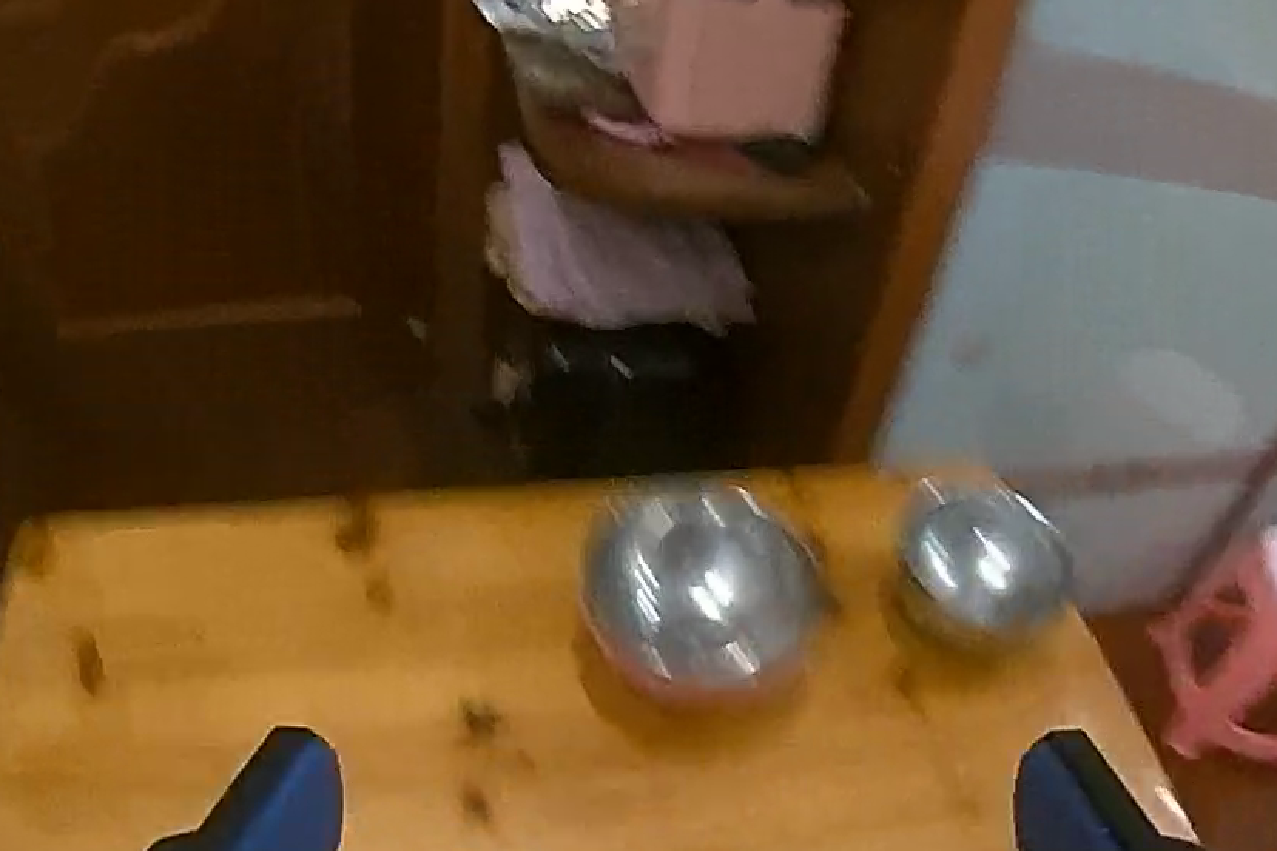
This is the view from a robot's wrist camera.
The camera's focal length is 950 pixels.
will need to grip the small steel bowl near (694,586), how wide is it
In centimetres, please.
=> 12.0 cm.
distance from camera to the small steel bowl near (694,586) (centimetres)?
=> 49.5 cm.
